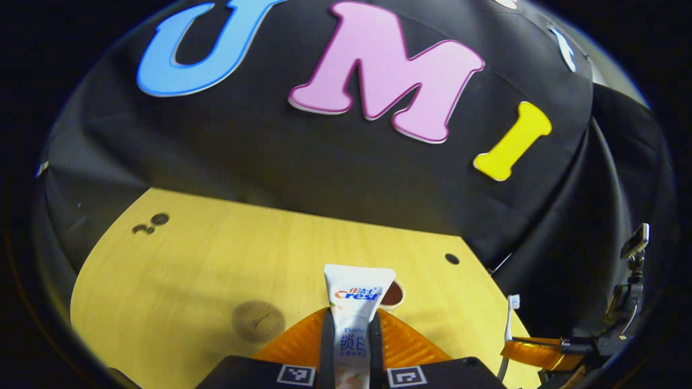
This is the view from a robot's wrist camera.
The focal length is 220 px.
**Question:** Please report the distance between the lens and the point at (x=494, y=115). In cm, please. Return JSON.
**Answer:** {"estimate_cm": 41.9}

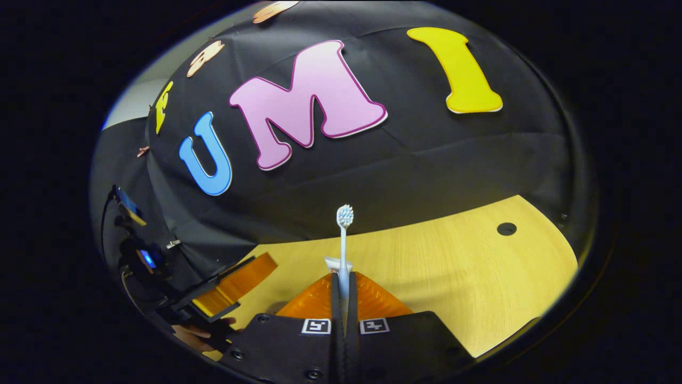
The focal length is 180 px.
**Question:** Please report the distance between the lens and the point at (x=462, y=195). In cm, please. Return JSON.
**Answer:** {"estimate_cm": 39.6}

